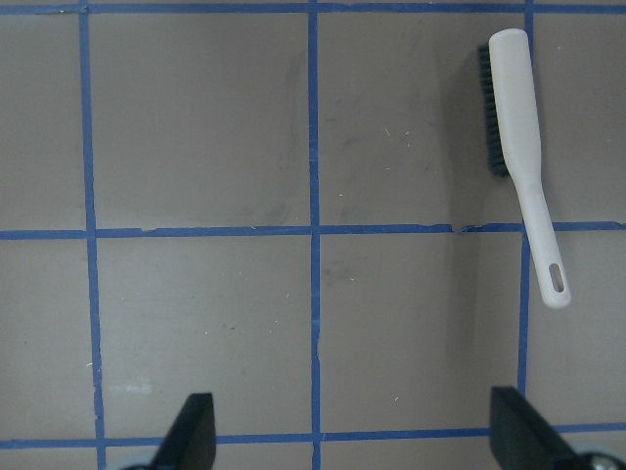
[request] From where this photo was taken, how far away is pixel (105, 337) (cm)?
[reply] The z-distance from the camera to pixel (105, 337) is 50.5cm.
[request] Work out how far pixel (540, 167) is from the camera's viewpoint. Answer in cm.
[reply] The estimated depth of pixel (540, 167) from the camera is 45.5cm.
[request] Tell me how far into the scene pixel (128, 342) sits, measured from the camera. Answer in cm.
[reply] The camera's distance to pixel (128, 342) comes out to 50.6cm.
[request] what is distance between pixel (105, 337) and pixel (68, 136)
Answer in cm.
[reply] The Euclidean distance from pixel (105, 337) to pixel (68, 136) measures 22.2cm.
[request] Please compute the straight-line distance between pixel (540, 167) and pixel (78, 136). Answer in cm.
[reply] The distance of pixel (540, 167) from pixel (78, 136) is about 48.1cm.
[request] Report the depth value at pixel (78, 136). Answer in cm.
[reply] Seen from the camera, pixel (78, 136) lies at a depth of 48.4cm.
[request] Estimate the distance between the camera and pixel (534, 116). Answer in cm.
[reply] Seen from the camera, pixel (534, 116) lies at a depth of 45.2cm.
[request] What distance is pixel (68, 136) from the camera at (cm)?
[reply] Pixel (68, 136) is at a depth of 48.4cm.
